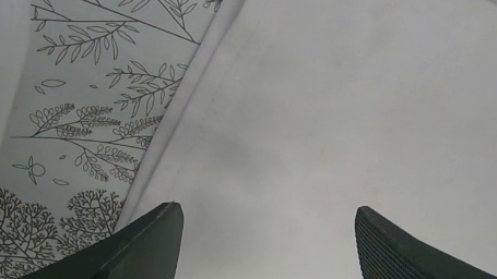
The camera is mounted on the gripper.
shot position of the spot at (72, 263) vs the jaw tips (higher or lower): Lower
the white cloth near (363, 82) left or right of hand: Right
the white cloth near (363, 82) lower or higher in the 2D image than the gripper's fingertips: Higher
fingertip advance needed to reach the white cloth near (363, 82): 8.3 centimeters
